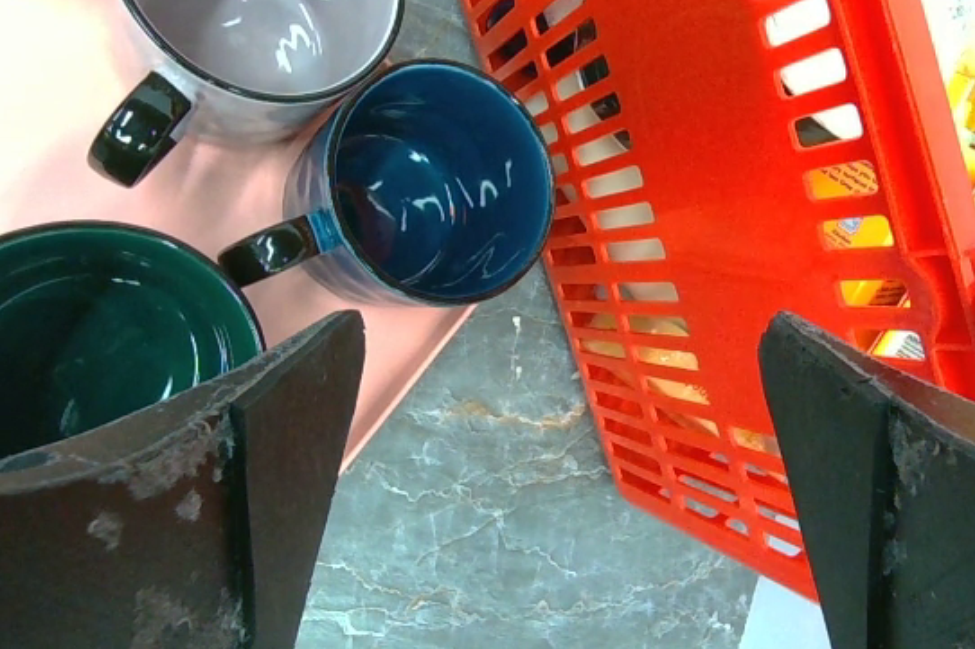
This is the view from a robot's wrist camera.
Which direction, right or left, gets the green mug @ (117,319) over to the navy mug @ (421,193)? Return JSON.

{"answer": "right"}

Moving the green mug @ (117,319) toward the navy mug @ (421,193): up or down, as seen in the picture? Return JSON.

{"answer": "up"}

